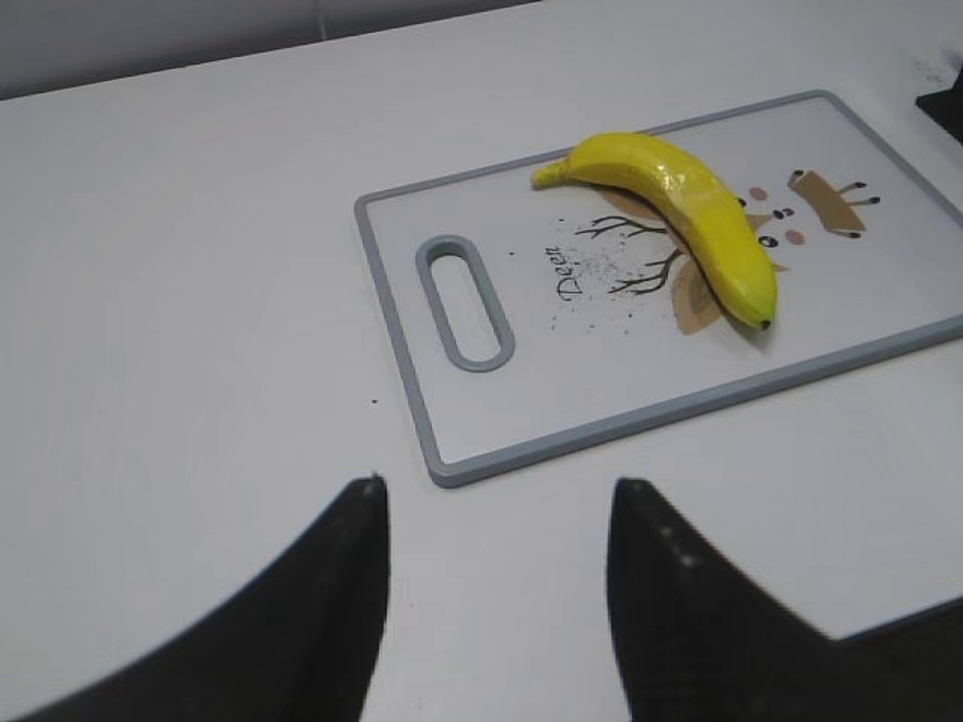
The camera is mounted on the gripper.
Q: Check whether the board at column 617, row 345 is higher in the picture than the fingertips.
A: Yes
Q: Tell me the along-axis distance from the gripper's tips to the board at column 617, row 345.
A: 28.6 cm
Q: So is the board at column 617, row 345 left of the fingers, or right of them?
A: Right
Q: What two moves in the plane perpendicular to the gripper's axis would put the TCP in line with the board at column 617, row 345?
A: Right: 7.0 cm, then down: 7.6 cm
